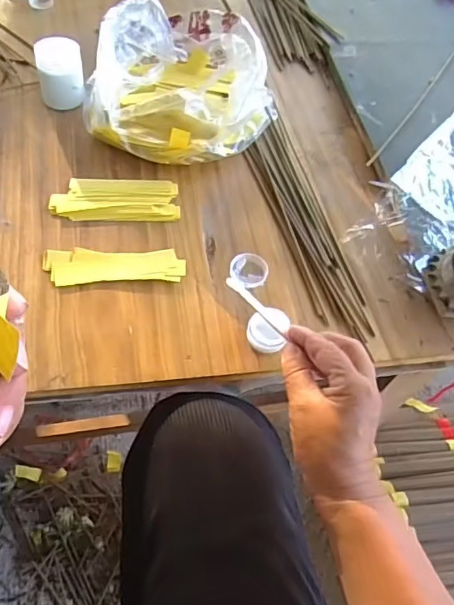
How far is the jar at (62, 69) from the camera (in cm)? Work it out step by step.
Edge pixels: (54, 36), (65, 111)
Actual size ≈ 9.6 cm
Size in the image = √((65 - 54)² + (111 - 36)²) = 76 px
Focal length ≈ 490 px
Distance = focal length × actual size / size in the image = 490 × 9.6 / 76 = 61.9 cm
